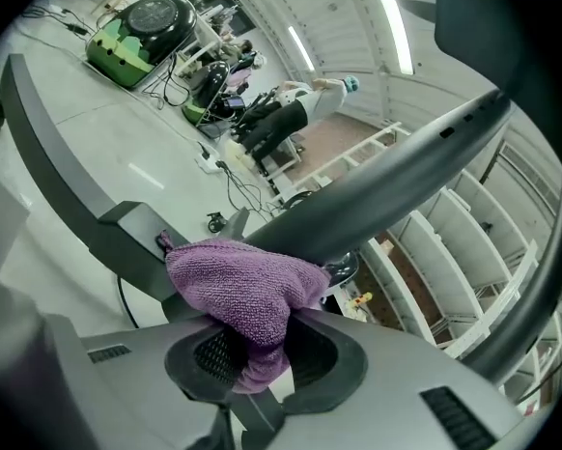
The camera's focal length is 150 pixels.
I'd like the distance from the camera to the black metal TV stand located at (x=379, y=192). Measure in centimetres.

It's 8.1 cm away.

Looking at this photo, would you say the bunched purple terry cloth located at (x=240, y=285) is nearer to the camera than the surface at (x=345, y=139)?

yes

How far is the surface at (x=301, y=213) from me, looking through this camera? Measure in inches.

Approximately 3.9 in.

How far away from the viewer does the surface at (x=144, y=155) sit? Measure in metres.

Approximately 0.272 m.

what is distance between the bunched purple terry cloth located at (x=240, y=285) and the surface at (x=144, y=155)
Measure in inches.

It comes to 17.3 in.

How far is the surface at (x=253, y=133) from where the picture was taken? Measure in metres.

That's 1.384 m.

